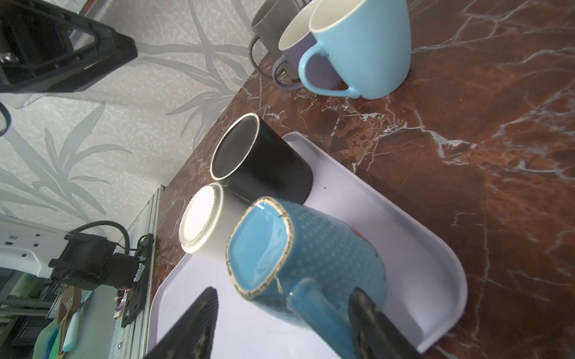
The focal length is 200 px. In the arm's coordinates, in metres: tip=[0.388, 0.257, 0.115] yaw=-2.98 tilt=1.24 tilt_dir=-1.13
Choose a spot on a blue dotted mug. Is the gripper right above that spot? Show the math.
Blue dotted mug: at (326, 254)
Spot straight below the gripper: (283, 298)
Offset right in the picture ≈ 0.019 m
Offset up in the picture ≈ 0.020 m
Picture right, in the arm's axes = (cos(yaw), sin(yaw)) = (cos(-2.98), sin(-2.98)) = (-0.987, -0.161)
Picture up, in the arm's axes = (-sin(yaw), cos(yaw)) = (0.161, -0.987)
Move = offset right · picture right + offset up · picture up = 0.019 · (-0.987, -0.161) + 0.020 · (0.161, -0.987) = (-0.016, -0.023) m
Target = tip + move = (0.388, 0.257) + (-0.016, -0.023) = (0.372, 0.234) m
Length of the move = √((-0.016)² + (-0.023)²) = 0.028 m
Lined up (within 0.02 m)? 0.028 ≥ 0.02, so no
